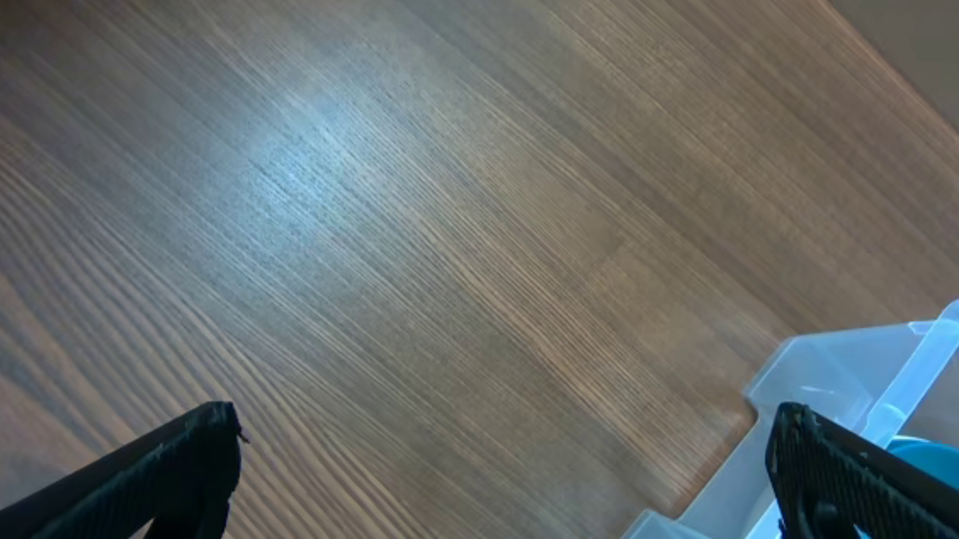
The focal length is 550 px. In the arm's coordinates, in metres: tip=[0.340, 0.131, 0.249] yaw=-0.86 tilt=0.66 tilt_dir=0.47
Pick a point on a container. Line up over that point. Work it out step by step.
Container: pixel (859, 368)
Where the gripper would land: (429, 360)
Error right in the picture ≈ 0.277 m
Error up in the picture ≈ -0.003 m
Picture right, in the arm's axes = (cos(yaw), sin(yaw)) = (cos(-0.86), sin(-0.86)) = (0.652, -0.758)
Picture up, in the arm's axes = (-sin(yaw), cos(yaw)) = (0.758, 0.652)
Move = error right * picture right + error up * picture up = 0.277 * (0.652, -0.758) + (-0.003) * (0.758, 0.652) = (0.178, -0.212) m
New position = tip + move = (0.340, 0.131) + (0.178, -0.212) = (0.518, -0.081) m
Length of the move = sqrt(0.178^2 + (-0.212)^2) = 0.277 m
Lined up before moving (within 0.02 m)? 0.277 >= 0.02, so no
